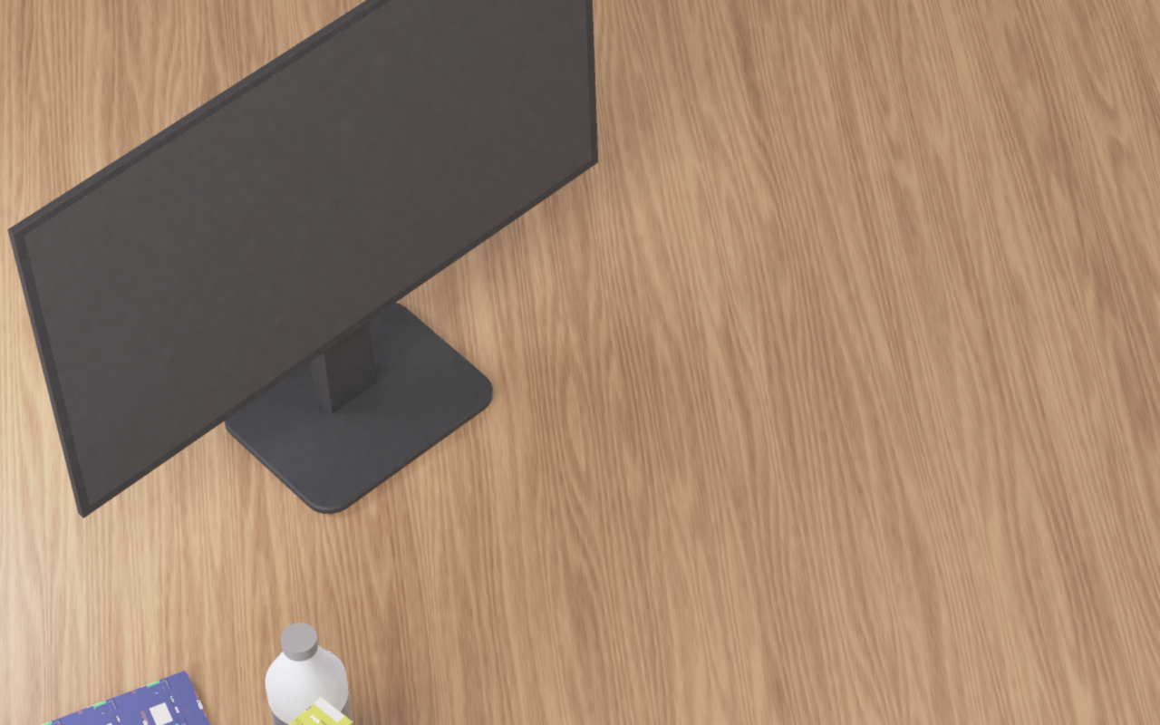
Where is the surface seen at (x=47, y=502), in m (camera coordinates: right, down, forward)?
(-0.498, 0.131, 3.060)

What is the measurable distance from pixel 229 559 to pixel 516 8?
1.879 feet

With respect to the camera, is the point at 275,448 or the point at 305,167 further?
the point at 275,448

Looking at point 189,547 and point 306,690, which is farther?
point 189,547

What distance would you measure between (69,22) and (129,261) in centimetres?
79.7

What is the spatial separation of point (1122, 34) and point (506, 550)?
905mm

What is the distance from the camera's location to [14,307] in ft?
10.537

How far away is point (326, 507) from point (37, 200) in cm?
50.6

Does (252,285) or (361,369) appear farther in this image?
(361,369)

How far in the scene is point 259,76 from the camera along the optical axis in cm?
270.7

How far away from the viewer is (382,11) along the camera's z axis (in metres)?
2.772

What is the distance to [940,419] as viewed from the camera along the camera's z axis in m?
3.092

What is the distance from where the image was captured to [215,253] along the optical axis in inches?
110.50

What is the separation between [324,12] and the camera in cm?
345.7

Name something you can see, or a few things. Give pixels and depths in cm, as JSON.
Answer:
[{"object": "bottle", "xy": [304, 676], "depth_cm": 271.8}]

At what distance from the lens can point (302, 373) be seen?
3.136m

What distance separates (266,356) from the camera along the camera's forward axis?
295.3 cm

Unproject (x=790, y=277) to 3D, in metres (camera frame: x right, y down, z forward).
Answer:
(0.207, -0.083, 3.207)
